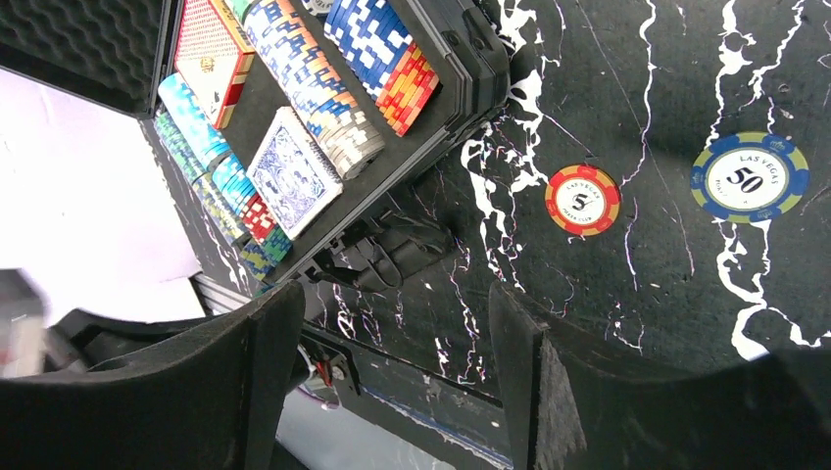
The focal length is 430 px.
the blue-backed card deck at (292, 173) axial distance ahead of gripper: 0.14 metres
lateral correction for the blue-backed card deck at (292, 173): 0.08 metres to the left
